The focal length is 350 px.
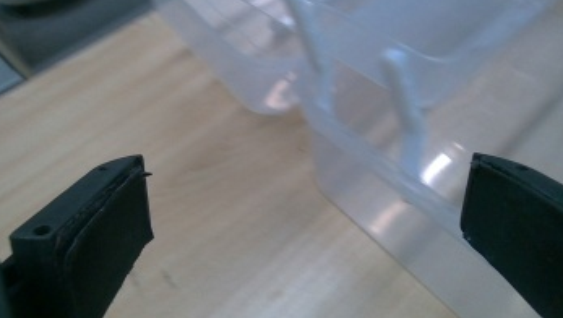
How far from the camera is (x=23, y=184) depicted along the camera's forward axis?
0.310 metres

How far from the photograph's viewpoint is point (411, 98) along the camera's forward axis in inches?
12.61

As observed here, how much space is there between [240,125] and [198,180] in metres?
0.065

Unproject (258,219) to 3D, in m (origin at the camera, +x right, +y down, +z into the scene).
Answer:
(-0.018, 0.046, 0.271)

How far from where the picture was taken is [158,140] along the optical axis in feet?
1.057

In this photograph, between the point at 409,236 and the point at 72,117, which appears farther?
the point at 72,117

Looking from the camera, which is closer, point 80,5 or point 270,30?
point 270,30

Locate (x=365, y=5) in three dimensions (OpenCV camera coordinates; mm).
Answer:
(96, -176, 402)

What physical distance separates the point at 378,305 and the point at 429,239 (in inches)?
2.34

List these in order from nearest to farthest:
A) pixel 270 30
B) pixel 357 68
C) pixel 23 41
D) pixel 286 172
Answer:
pixel 286 172, pixel 357 68, pixel 270 30, pixel 23 41

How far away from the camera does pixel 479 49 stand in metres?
0.346

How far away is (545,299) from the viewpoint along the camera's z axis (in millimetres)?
73

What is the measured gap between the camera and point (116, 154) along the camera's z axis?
31.8cm

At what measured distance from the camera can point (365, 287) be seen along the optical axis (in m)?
0.236

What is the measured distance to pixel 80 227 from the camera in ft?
0.208

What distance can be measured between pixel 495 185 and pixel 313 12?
0.360 metres

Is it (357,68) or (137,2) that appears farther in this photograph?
(137,2)

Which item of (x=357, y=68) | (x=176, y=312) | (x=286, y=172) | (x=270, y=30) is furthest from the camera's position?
(x=270, y=30)

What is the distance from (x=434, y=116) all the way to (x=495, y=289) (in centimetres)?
14.4

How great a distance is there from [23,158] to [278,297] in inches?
10.95

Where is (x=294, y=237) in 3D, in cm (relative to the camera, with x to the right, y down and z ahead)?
(0.9, 5.7, 26.0)

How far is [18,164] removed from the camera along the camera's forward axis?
1.061 feet
